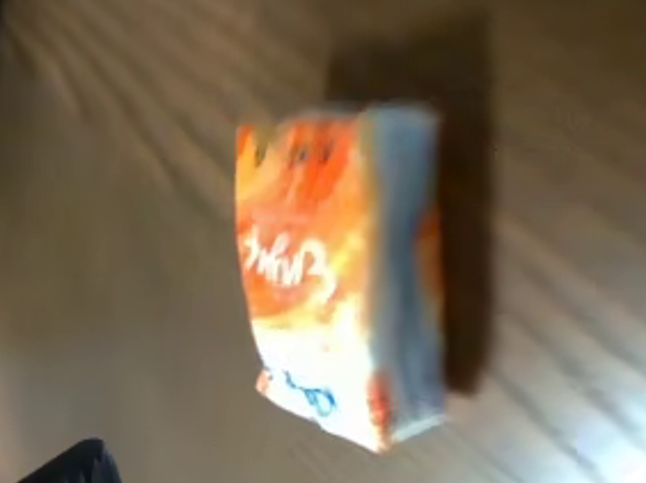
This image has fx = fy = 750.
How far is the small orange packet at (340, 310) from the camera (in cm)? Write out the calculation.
Real span ≈ 6.9 cm
Opposite edges: (336, 114), (344, 436)
Span in the image = sqrt((344 - 336)^2 + (436 - 114)^2) = 322 px
Depth = focal length * real span / span in the image = 750 * 6.9 / 322 = 16.1 cm
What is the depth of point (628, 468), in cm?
15.4
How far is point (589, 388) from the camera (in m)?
0.158
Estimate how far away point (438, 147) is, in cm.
17.9
